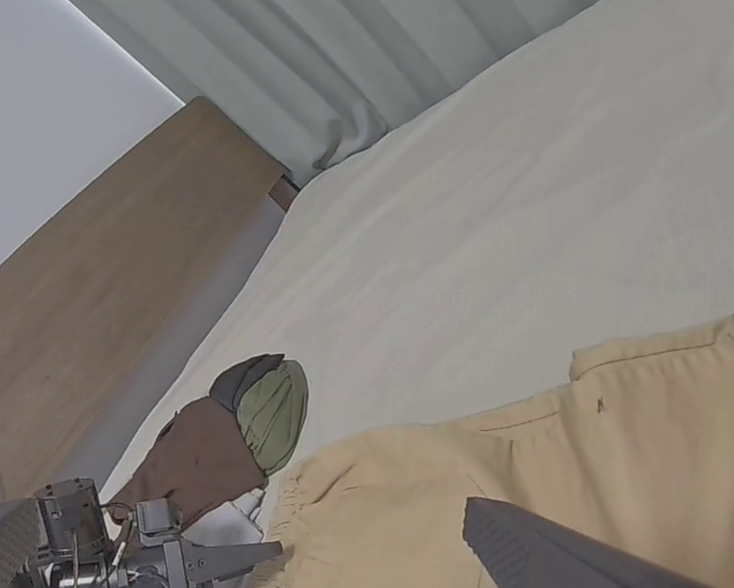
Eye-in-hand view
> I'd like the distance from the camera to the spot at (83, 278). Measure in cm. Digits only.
94.7
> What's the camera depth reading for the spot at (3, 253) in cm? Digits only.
86.9
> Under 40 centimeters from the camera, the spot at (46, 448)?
No
